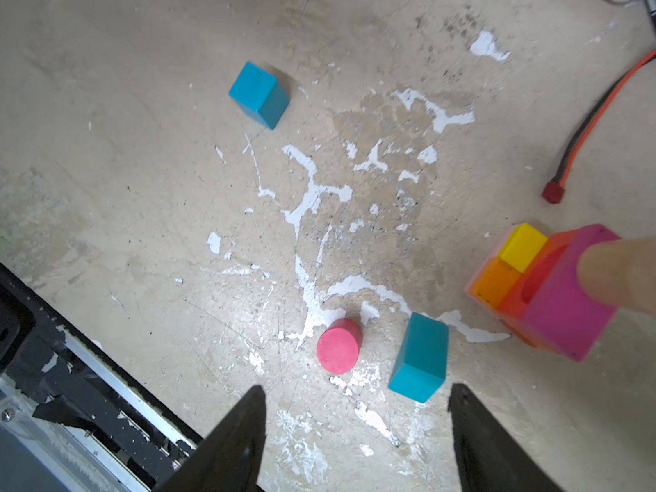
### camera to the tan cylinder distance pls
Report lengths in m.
0.108

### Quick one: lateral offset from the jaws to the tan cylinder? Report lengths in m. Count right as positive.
0.116

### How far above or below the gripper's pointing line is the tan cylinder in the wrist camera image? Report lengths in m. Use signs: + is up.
0.029

